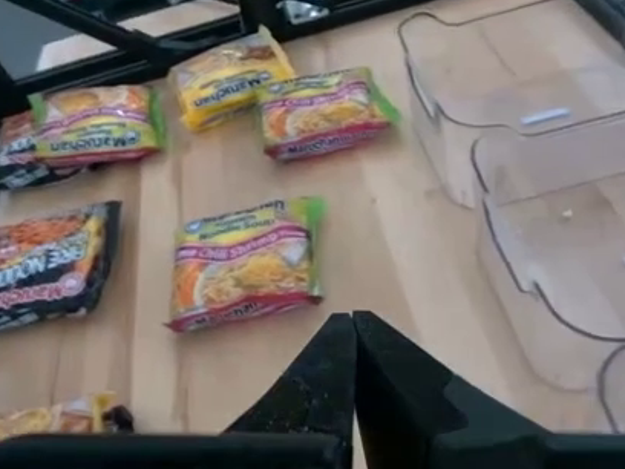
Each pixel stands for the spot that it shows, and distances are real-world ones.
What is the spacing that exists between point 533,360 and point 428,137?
9.57 inches

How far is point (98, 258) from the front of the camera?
0.45 meters

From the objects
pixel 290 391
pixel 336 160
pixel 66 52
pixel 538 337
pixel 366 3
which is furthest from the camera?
pixel 66 52

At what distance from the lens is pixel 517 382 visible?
0.34 metres

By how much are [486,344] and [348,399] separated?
0.33 meters

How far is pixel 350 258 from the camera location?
42.9cm

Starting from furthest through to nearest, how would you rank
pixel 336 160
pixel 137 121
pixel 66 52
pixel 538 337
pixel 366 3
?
pixel 66 52, pixel 366 3, pixel 137 121, pixel 336 160, pixel 538 337

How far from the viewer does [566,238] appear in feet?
1.32

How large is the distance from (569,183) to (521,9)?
0.914ft

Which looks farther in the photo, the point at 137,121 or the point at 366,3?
the point at 366,3

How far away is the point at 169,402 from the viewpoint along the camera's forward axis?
379mm

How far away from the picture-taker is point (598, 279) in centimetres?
37.7

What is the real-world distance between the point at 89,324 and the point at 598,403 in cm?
40.8

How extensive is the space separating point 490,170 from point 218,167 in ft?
0.90

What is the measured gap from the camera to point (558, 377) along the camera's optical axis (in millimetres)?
340

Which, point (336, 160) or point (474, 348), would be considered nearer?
point (474, 348)

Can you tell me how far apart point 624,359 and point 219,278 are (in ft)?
0.98

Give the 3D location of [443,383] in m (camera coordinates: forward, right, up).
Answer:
(0.071, 0.019, -0.021)

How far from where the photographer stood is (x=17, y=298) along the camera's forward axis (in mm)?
433

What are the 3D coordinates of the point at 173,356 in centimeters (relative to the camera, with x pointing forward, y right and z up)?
(40.2, -11.5, -10.1)

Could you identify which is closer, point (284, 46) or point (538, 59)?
point (538, 59)

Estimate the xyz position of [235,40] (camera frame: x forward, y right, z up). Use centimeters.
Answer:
(63.4, -10.0, 24.8)

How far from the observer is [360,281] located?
0.41 metres
